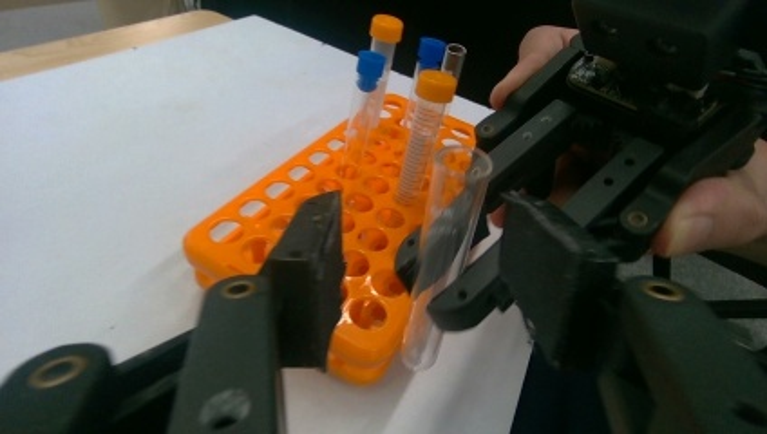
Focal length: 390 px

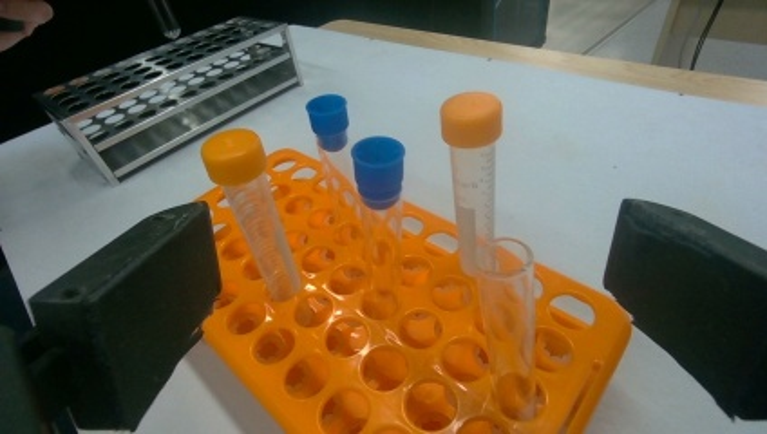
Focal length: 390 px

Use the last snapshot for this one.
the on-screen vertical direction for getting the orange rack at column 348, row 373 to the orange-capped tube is up
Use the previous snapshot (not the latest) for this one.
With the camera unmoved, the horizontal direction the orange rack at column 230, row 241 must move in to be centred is right.
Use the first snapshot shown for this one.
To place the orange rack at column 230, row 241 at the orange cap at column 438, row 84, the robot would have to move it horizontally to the right in the image.
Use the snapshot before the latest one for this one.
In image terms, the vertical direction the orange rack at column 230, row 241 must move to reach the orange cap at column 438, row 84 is up.
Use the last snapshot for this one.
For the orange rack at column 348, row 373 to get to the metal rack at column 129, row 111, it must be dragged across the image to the left.
